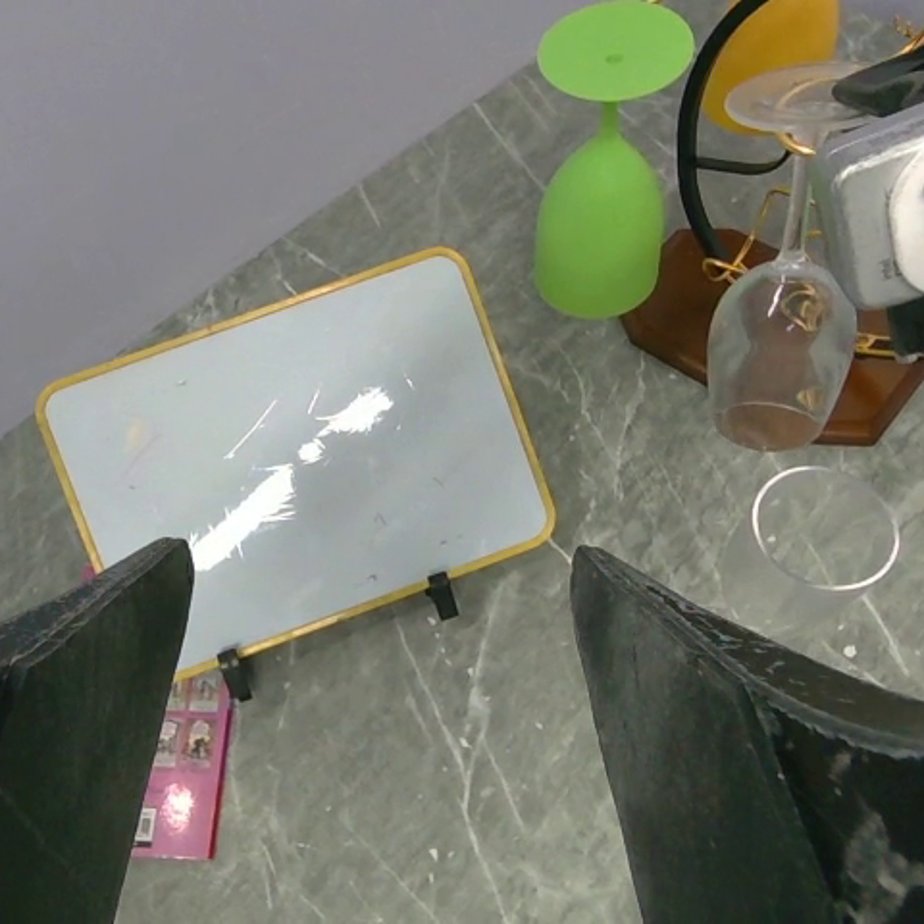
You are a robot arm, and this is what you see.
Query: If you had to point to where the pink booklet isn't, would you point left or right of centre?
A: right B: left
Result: A
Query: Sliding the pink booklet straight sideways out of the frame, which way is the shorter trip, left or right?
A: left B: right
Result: A
